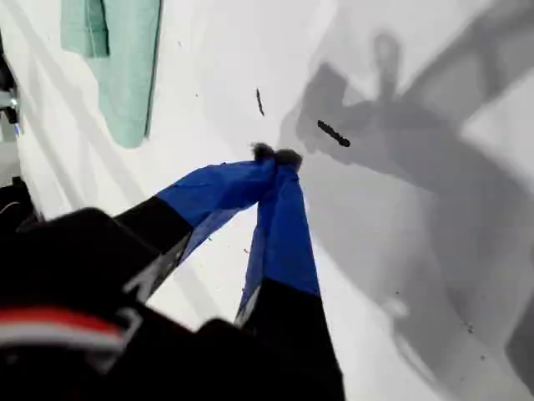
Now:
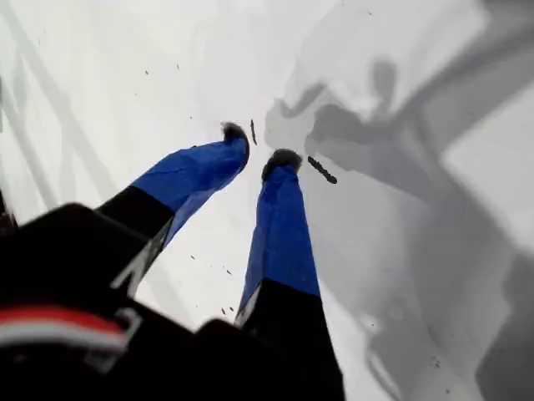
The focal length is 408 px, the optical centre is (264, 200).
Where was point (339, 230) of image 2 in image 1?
[355, 201]
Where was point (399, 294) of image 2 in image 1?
[425, 266]
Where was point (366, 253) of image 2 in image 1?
[386, 223]
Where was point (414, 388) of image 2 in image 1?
[447, 368]
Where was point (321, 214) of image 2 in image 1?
[335, 185]
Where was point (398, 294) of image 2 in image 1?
[424, 266]
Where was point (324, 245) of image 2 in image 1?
[341, 218]
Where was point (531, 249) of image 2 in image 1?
out of view
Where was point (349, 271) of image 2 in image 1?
[369, 245]
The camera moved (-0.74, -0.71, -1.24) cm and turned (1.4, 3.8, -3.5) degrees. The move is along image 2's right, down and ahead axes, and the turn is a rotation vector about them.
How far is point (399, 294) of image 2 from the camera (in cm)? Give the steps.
Match in image 1: (425, 266)
Lens distortion: small
With the camera's turn undone = (425, 266) rotated by (-1.4, -3.8, 3.5) degrees = (391, 283)
Disparity in y = 283 - 294 = -11 px
Pixels from centre = 283 - 200 = 83 px
Depth = (focal length * move down - pixels from centre * move ahead) / disparity = (408 * (-0.71) - 83 * (-1.24)) / (-11) = (-289.68 - (-102.92)) / (-11) = -186.76 / (-11) = 17.0 cm
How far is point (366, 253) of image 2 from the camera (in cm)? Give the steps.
Match in image 1: (386, 223)
Lens distortion: small
With the camera's turn undone = (386, 223) rotated by (-1.4, -3.8, 3.5) degrees = (355, 239)
Disparity in y = 239 - 253 = -14 px
Pixels from centre = 239 - 200 = 39 px
Depth = (focal length * move down - pixels from centre * move ahead) / disparity = (408 * (-0.71) - 39 * (-1.24)) / (-14) = (-289.68 - (-48.36)) / (-14) = -241.32 / (-14) = 17.2 cm
